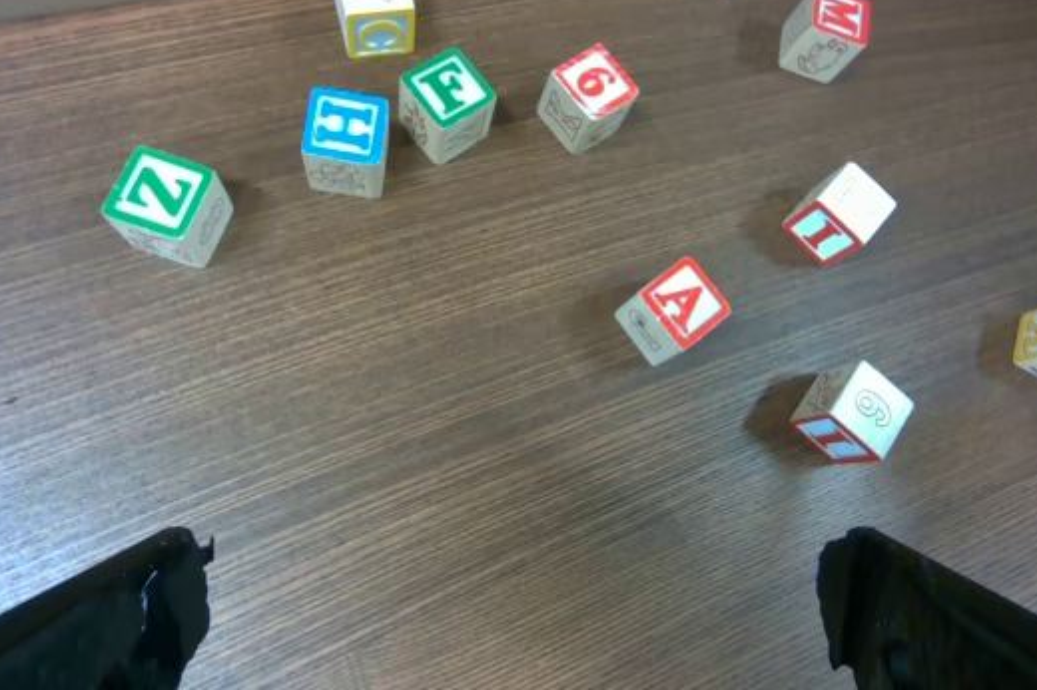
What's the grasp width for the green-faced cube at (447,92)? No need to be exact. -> 0.04 m wide.
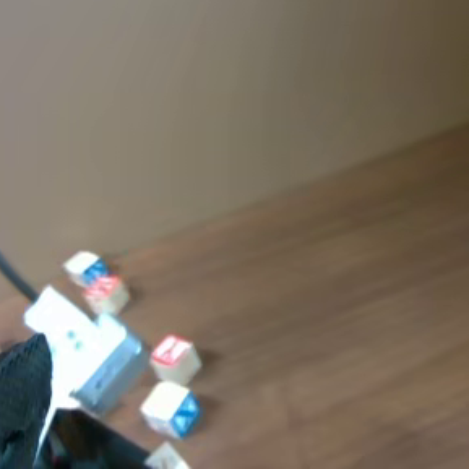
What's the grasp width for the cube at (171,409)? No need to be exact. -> 0.04 m wide.
